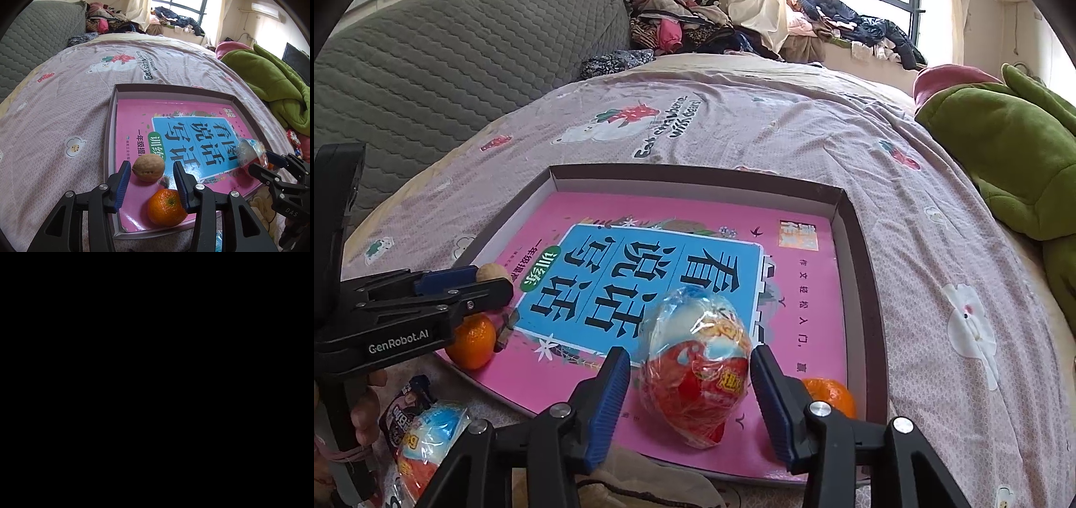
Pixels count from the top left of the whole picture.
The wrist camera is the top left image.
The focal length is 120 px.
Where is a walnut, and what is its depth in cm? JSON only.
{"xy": [148, 167], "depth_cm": 11.5}
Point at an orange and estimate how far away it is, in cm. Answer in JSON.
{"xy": [166, 207], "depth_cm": 8.9}
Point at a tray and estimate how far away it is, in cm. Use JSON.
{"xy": [170, 89], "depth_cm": 22.8}
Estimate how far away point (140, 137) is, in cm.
17.1
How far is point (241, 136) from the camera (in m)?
0.207
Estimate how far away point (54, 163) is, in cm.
11.3
